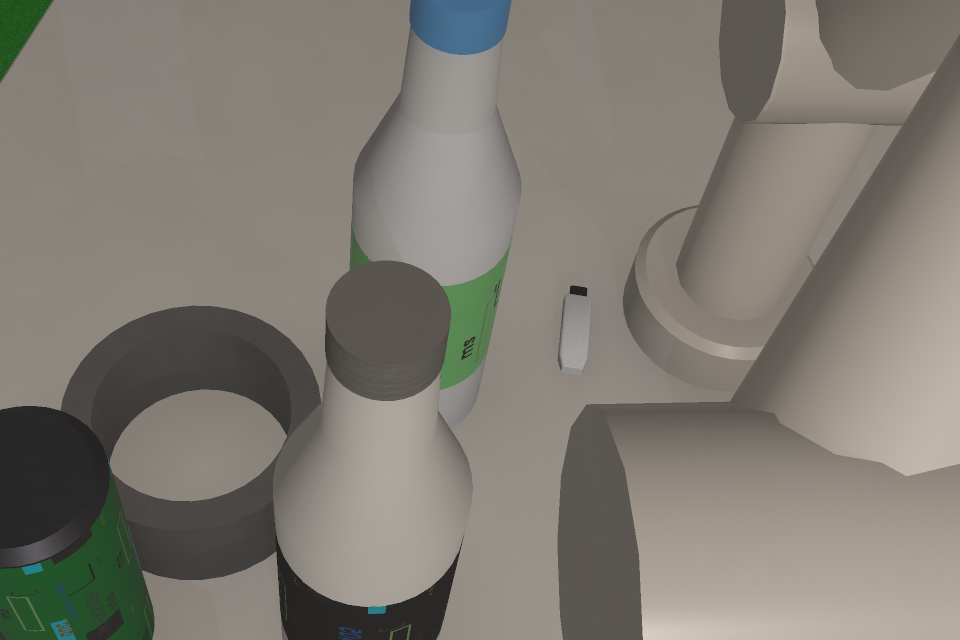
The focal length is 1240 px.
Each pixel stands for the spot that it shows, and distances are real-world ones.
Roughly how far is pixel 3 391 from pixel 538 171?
276mm

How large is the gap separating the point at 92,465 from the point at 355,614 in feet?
0.299

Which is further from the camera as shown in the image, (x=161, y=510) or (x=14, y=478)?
(x=161, y=510)

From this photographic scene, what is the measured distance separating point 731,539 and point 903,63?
236mm

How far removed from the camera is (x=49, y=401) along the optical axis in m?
0.530

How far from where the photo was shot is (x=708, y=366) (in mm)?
550

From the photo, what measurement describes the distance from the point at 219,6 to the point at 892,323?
20.97 inches

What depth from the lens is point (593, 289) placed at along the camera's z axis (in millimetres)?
594

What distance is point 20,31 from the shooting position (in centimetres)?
155.2

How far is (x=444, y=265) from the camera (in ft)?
1.423

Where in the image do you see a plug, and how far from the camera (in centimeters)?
[575,331], 57.0 centimeters

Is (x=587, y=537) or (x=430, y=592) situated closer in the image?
(x=587, y=537)

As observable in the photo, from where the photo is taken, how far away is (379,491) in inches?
13.24

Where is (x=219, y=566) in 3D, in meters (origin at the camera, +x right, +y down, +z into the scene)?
(-0.102, 0.097, 0.486)

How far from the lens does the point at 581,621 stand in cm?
23.4

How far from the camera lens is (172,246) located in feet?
1.906

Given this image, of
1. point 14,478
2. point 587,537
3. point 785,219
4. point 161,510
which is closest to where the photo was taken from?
point 587,537

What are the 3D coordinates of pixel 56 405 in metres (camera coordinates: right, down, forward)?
(-0.180, 0.036, 0.529)
